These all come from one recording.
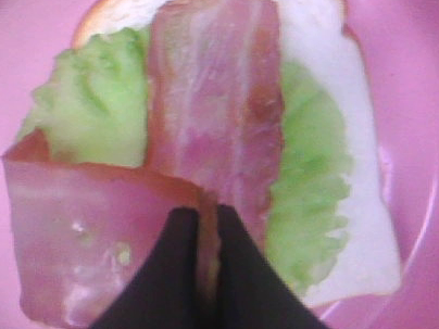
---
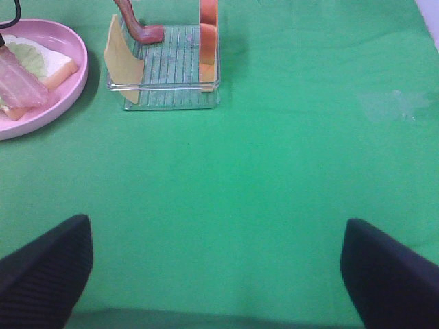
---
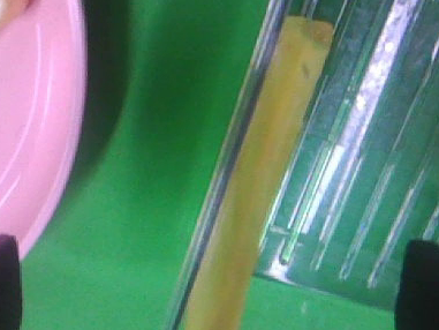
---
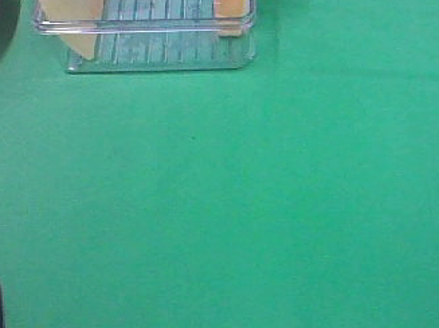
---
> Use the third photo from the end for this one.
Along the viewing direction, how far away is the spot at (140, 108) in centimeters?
It's roughly 42.6 cm from the lens.
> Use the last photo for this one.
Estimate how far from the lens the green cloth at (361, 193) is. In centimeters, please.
Its depth is about 37.1 cm.
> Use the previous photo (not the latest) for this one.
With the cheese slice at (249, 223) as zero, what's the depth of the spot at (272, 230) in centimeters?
By about 7.9 cm.
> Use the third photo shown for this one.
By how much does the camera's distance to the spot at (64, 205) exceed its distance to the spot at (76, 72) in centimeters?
The gap is 4.2 cm.
